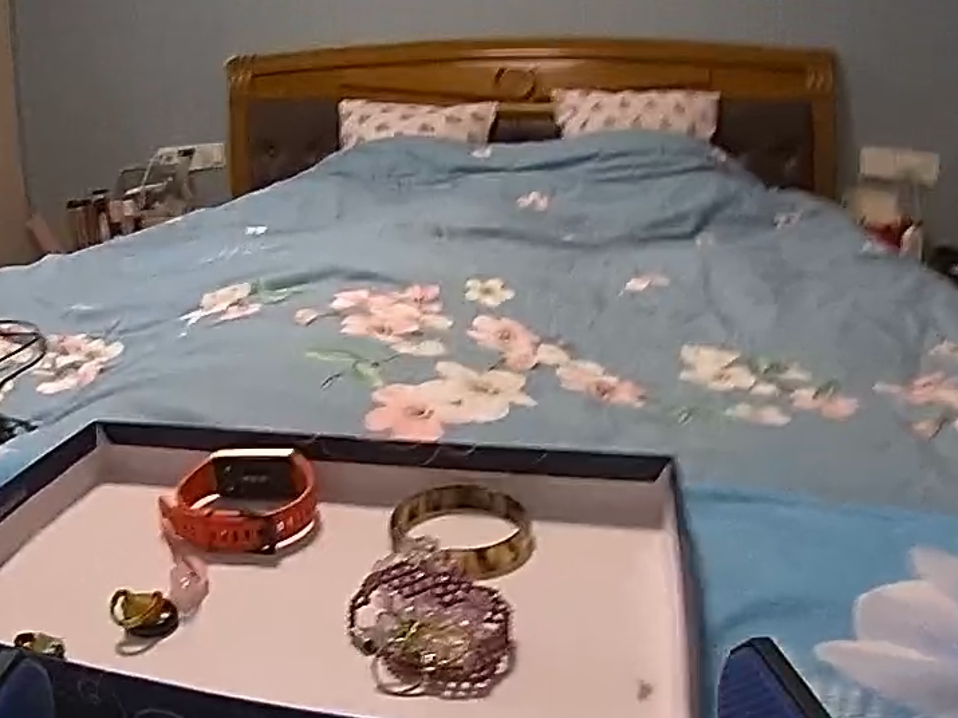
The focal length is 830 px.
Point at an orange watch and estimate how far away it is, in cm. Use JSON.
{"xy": [253, 482], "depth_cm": 39.9}
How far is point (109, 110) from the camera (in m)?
2.65
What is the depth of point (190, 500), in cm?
38.5
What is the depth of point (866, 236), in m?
1.38
